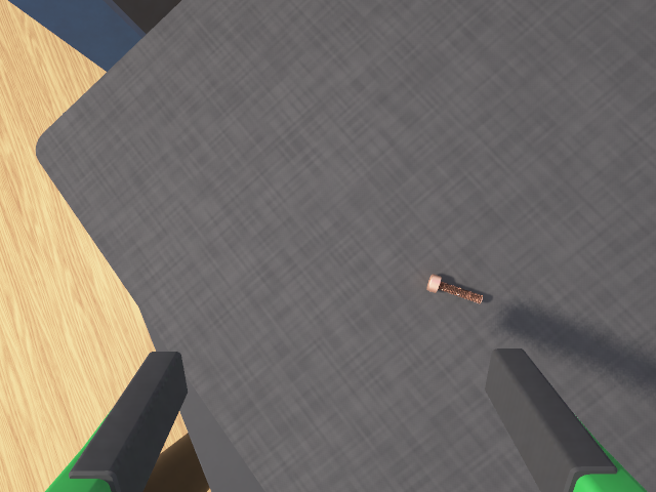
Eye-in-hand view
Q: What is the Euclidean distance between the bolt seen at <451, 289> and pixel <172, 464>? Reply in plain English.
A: It comes to 50.8 cm.
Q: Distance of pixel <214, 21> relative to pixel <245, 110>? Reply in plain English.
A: That's roughly 6.6 cm.
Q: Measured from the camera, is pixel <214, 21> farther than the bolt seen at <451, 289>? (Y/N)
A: Y
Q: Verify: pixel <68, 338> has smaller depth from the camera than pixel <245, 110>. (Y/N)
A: N
